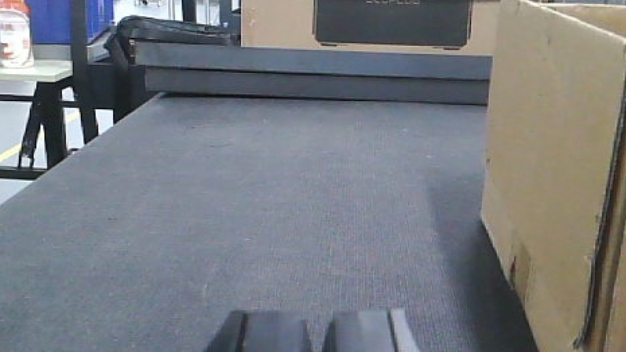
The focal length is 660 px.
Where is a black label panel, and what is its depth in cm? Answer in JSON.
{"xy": [392, 20], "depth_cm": 99.7}
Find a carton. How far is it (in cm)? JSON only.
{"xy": [623, 231], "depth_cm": 27.8}
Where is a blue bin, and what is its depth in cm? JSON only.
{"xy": [50, 8], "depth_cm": 138.8}
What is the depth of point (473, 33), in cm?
100.4
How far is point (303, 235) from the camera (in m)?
0.55
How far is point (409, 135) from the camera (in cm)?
83.6
